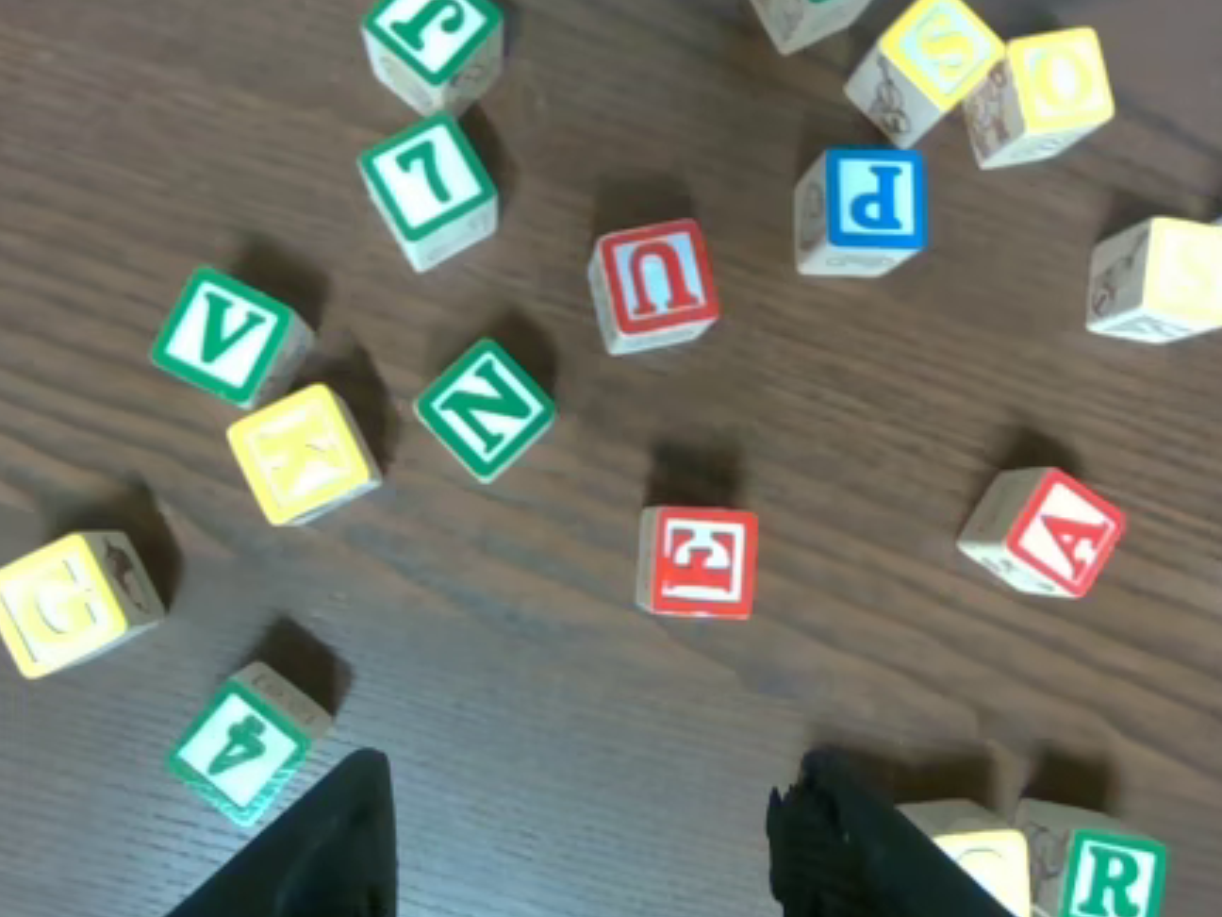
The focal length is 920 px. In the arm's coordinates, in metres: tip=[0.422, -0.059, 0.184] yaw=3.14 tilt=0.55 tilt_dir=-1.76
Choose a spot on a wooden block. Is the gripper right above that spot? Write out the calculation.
Wooden block: pixel (428, 182)
Spot straight below the gripper: (510, 637)
Gap right in the image: about -0.026 m
Gap up in the image: about 0.129 m
Image right, in the arm's axes = (cos(yaw), sin(yaw)) = (cos(3.14), sin(3.14)) = (-1.000, 0.002)
Image up, in the arm's axes = (-sin(yaw), cos(yaw)) = (-0.002, -1.000)
Move = gap right * image right + gap up * image up = -0.026 * (-1.000, 0.002) + 0.129 * (-0.002, -1.000) = (0.026, -0.129) m
Goal = tip + move = (0.422, -0.059) + (0.026, -0.129) = (0.448, -0.188) m
Length of the move = sqrt(0.026^2 + (-0.129)^2) = 0.132 m
Lined up (within 0.02 m)? 0.132 >= 0.02, so no
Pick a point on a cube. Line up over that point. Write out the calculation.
Cube: pixel (932, 58)
Spot straight below the gripper: (510, 637)
Gap right in the image: about 0.121 m
Gap up in the image: about 0.174 m
Image right, in the arm's axes = (cos(yaw), sin(yaw)) = (cos(3.14), sin(3.14)) = (-1.000, 0.002)
Image up, in the arm's axes = (-sin(yaw), cos(yaw)) = (-0.002, -1.000)
Move = gap right * image right + gap up * image up = 0.121 * (-1.000, 0.002) + 0.174 * (-0.002, -1.000) = (-0.121, -0.174) m
Goal = tip + move = (0.422, -0.059) + (-0.121, -0.174) = (0.301, -0.233) m
Length of the move = sqrt((-0.121)^2 + (-0.174)^2) = 0.212 m
Lined up before moving (within 0.02 m)? 0.212 >= 0.02, so no
